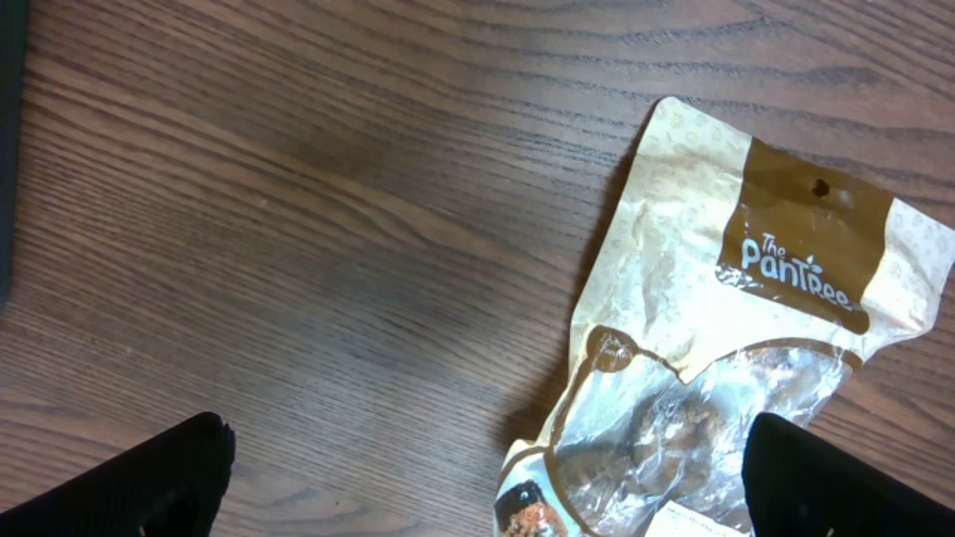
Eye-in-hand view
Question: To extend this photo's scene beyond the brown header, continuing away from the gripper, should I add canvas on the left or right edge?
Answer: right

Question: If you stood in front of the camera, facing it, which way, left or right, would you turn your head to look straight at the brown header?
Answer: left

